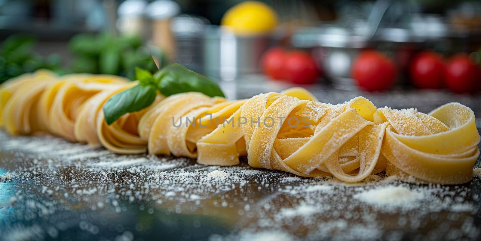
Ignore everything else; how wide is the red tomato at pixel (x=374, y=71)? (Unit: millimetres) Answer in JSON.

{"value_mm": 53}

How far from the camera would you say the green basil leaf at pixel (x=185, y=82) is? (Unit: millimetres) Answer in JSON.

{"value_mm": 592}

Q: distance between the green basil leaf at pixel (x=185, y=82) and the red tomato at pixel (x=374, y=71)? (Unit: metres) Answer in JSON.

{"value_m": 0.305}

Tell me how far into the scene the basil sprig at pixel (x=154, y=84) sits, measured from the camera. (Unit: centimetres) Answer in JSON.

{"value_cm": 58.0}

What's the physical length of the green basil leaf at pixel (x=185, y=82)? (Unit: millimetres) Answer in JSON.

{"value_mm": 61}

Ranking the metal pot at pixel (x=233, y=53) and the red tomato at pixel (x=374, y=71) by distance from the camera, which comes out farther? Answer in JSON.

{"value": "metal pot"}

